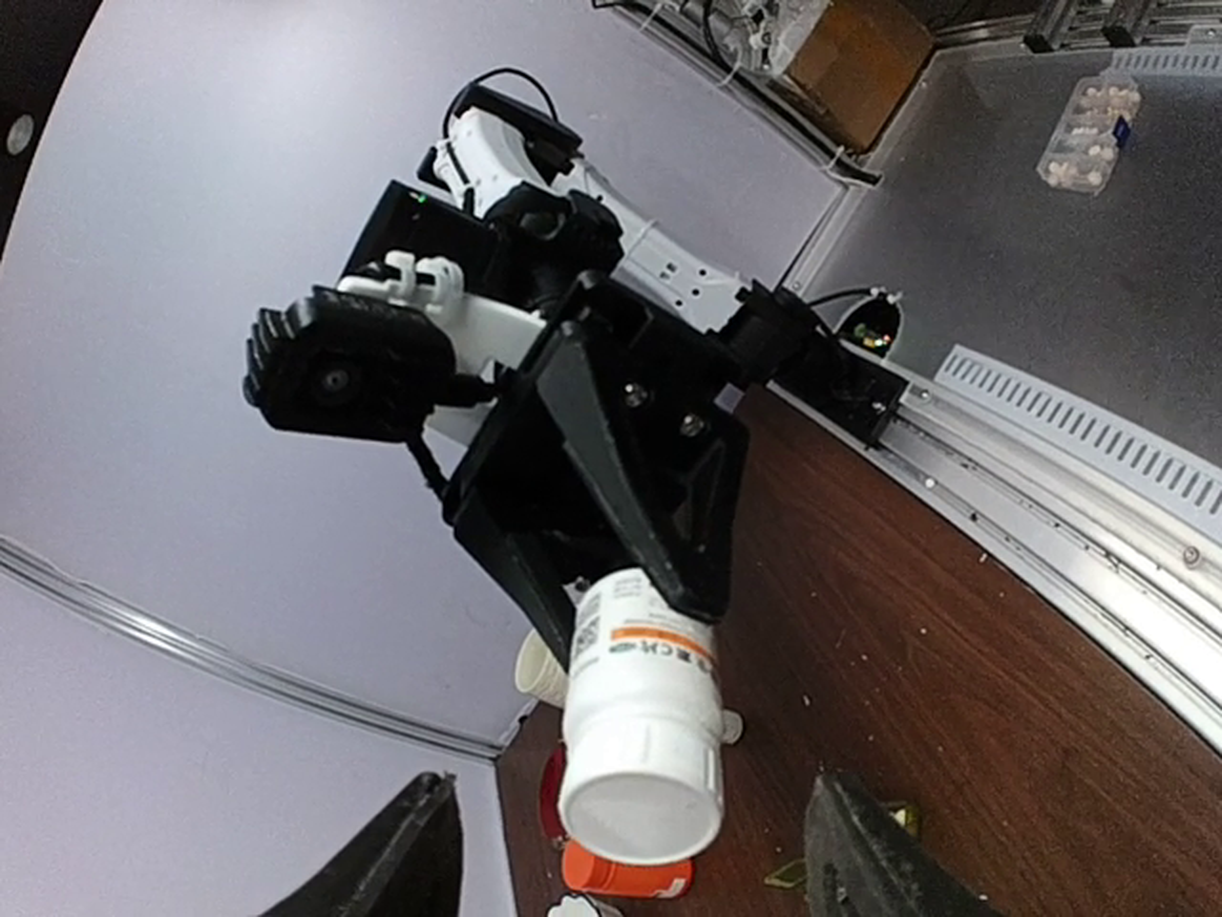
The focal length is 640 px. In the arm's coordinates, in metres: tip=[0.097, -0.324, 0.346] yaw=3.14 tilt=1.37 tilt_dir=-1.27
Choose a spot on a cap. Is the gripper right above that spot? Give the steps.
Cap: pixel (642, 803)
Spot straight below the gripper: (703, 822)
Error right in the image ≈ -0.007 m
Error up in the image ≈ 0.004 m
Image right, in the arm's axes = (cos(yaw), sin(yaw)) = (cos(3.14), sin(3.14)) = (-1.000, 0.002)
Image up, in the arm's axes = (-sin(yaw), cos(yaw)) = (-0.002, -1.000)
Move = error right * image right + error up * image up = -0.007 * (-1.000, 0.002) + 0.004 * (-0.002, -1.000) = (0.007, -0.004) m
Goal = tip + move = (0.097, -0.324) + (0.007, -0.004) = (0.104, -0.328) m
Distance to move = sqrt(0.007^2 + (-0.004)^2) = 0.008 m
Lined up (within 0.02 m)? 0.008 < 0.02, so yes
